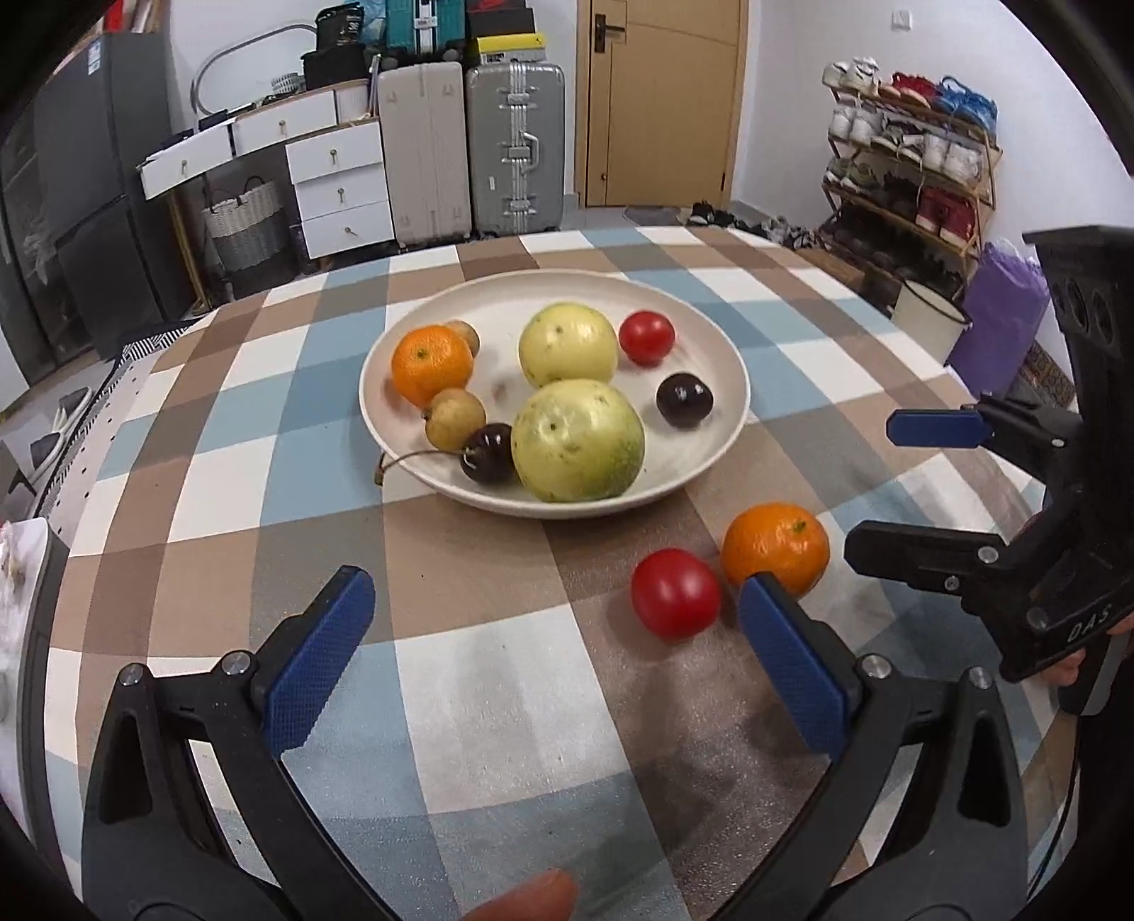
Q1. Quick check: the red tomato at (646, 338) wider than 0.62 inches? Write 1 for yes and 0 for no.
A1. 1

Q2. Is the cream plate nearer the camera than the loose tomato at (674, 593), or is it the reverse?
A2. The loose tomato.

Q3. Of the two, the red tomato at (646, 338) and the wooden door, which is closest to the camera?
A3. The red tomato.

